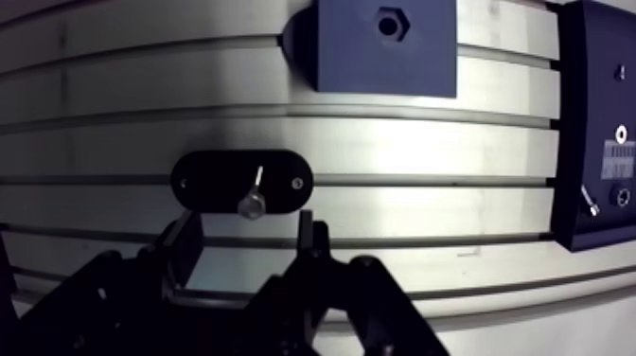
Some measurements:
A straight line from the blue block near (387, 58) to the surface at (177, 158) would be 169 mm long.
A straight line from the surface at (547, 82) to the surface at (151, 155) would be 319 mm long.
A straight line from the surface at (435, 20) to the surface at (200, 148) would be 181 mm long.
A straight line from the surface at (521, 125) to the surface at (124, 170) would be 320 mm long.
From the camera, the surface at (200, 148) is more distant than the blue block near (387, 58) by 82 mm.
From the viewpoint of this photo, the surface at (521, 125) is 255 mm away.
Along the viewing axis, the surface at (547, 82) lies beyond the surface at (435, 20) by 73 mm.
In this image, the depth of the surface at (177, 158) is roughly 258 mm.
